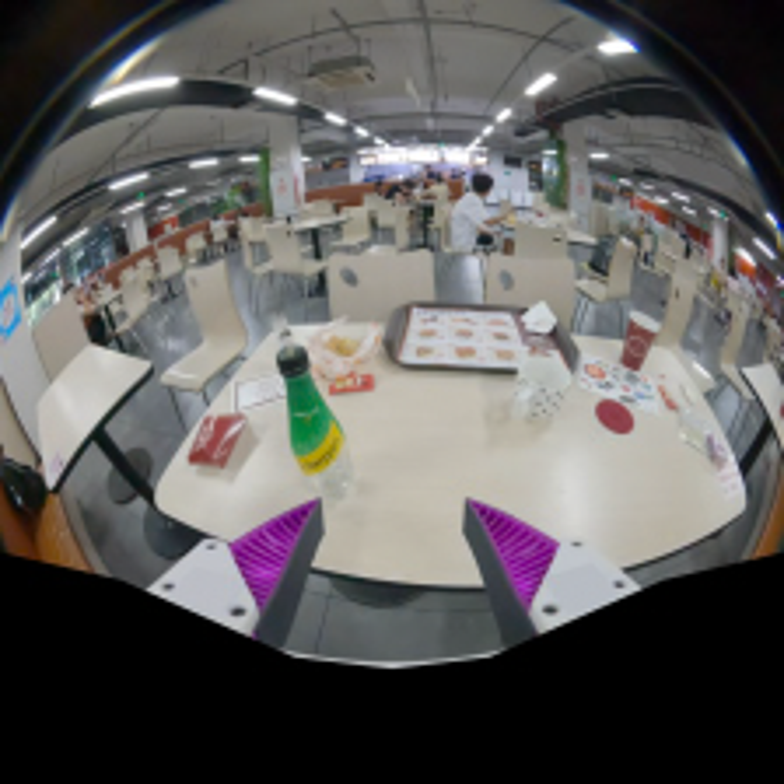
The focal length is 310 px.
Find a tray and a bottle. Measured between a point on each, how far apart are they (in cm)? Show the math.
Tray: at (397, 323), depth ≈ 70.5 cm
Bottle: at (320, 446), depth ≈ 30.3 cm
Gap in the image plane ≈ 22.8 cm
Depth gap = 70.5 − 30.3 = 40.2 cm
Straight-line distance = √(gap in the image plane² + depth gap²) = √(22.8² + 40.2²) = 46.2 cm
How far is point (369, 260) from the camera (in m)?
0.901
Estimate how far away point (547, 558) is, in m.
0.084
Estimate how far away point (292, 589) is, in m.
0.083
